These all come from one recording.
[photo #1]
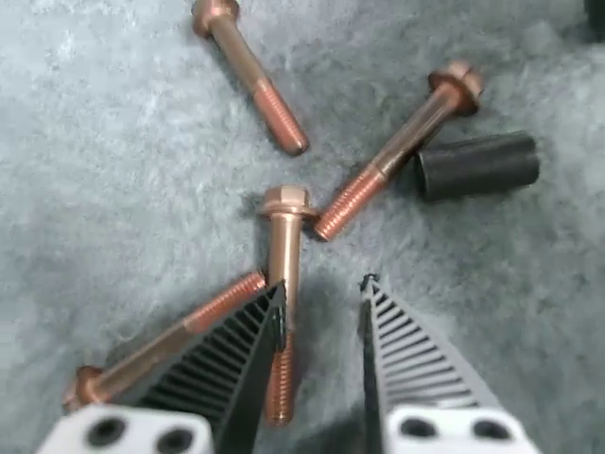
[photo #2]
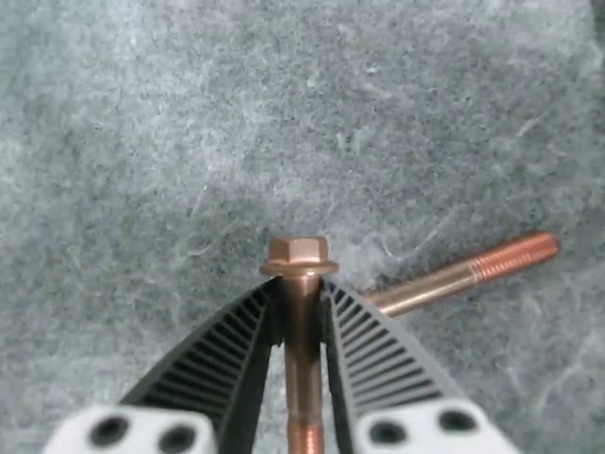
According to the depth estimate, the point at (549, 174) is 5.7 in from the camera.
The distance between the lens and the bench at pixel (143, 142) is 6.0 in.
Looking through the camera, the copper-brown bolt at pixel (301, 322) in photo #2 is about 4.8 in away.
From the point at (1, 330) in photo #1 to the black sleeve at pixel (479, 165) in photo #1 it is 7.0 in.
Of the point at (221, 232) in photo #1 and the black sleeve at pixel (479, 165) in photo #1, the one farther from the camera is the point at (221, 232) in photo #1.
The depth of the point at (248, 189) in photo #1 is 6.2 in.
